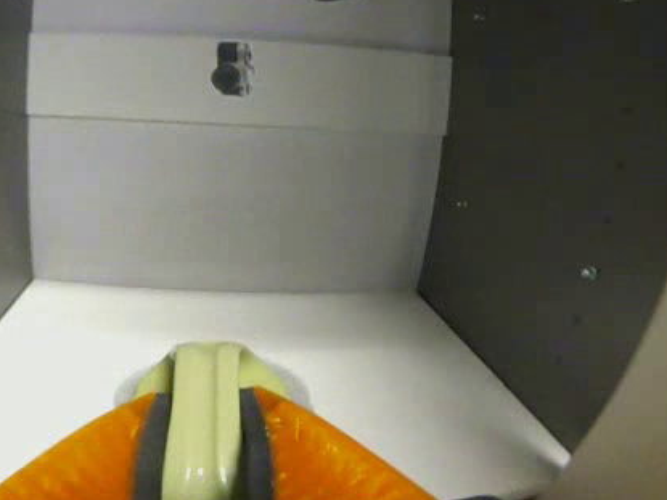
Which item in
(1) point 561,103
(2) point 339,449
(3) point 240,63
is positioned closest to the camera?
(2) point 339,449

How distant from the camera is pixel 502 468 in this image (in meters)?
0.260

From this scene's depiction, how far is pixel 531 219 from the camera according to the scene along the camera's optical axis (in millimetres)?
322

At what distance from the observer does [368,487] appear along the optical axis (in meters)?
0.095

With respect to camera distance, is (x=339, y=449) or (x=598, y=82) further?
(x=598, y=82)

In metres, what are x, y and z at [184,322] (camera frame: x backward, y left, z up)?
(-0.388, 0.113, -0.067)

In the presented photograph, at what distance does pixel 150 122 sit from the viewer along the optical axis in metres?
0.371

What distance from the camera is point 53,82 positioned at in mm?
339

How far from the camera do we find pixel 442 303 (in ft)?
1.455

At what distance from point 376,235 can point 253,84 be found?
0.601ft

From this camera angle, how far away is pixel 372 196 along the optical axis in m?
0.439

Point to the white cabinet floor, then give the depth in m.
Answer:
(42, 356), 0.304 m

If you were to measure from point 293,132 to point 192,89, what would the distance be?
0.090 m

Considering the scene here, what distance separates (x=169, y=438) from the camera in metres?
0.113

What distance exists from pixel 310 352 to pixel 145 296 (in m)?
0.155

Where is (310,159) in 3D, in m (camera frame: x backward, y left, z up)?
(-0.413, 0.017, 0.083)

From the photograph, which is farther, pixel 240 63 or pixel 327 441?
pixel 240 63

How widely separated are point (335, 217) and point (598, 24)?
0.275 m
